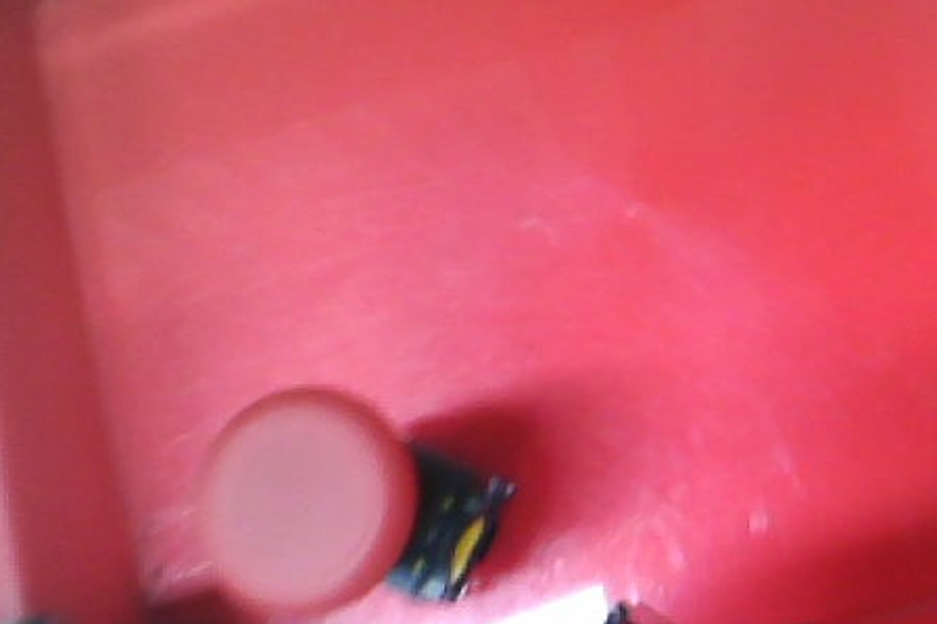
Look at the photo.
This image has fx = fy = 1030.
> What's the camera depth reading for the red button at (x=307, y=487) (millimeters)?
around 174 mm
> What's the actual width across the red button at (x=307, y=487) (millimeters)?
around 37 mm
